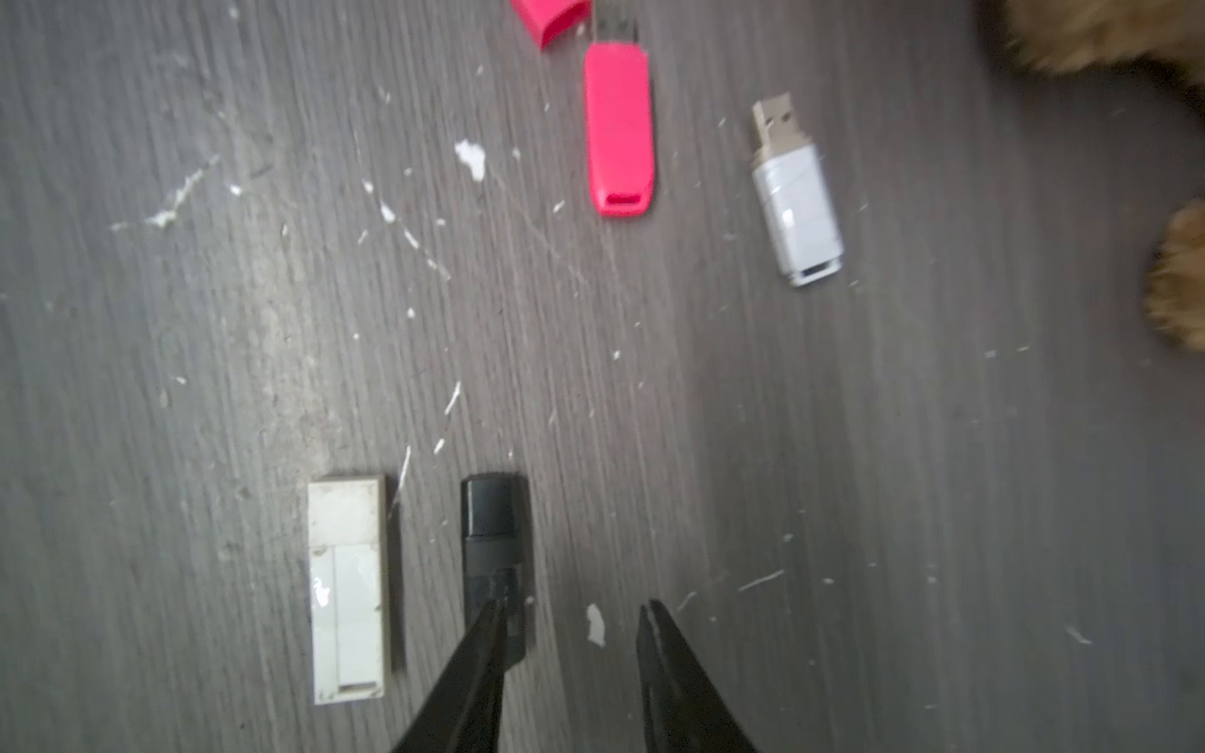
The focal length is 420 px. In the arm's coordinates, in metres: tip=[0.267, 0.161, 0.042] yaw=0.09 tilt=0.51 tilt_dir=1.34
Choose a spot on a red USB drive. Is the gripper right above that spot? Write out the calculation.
Red USB drive: at (621, 163)
Going straight down, the gripper lands at: (565, 562)
Offset right in the picture ≈ 0.014 m
Offset up in the picture ≈ 0.108 m
Picture right, in the arm's axes = (cos(yaw), sin(yaw)) = (cos(0.09), sin(0.09)) = (0.996, 0.090)
Picture up, in the arm's axes = (-sin(yaw), cos(yaw)) = (-0.090, 0.996)
Move = offset right · picture right + offset up · picture up = 0.014 · (0.996, 0.090) + 0.108 · (-0.090, 0.996) = (0.004, 0.109) m
Goal = tip + move = (0.267, 0.161) + (0.004, 0.109) = (0.271, 0.270) m
Length of the move = √(0.004² + 0.109²) = 0.109 m
Lined up (within 0.02 m)? 0.109 ≥ 0.02, so no
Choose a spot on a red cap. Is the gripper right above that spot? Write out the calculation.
Red cap: at (541, 24)
Going straight down, the gripper lands at: (565, 562)
Offset right in the picture ≈ -0.008 m
Offset up in the picture ≈ 0.143 m
Picture right, in the arm's axes = (cos(yaw), sin(yaw)) = (cos(0.09), sin(0.09)) = (0.996, 0.090)
Picture up, in the arm's axes = (-sin(yaw), cos(yaw)) = (-0.090, 0.996)
Move = offset right · picture right + offset up · picture up = -0.008 · (0.996, 0.090) + 0.143 · (-0.090, 0.996) = (-0.021, 0.142) m
Goal = tip + move = (0.267, 0.161) + (-0.021, 0.142) = (0.246, 0.303) m
Length of the move = √((-0.021)² + 0.142²) = 0.144 m
Lined up (within 0.02 m)? 0.144 ≥ 0.02, so no
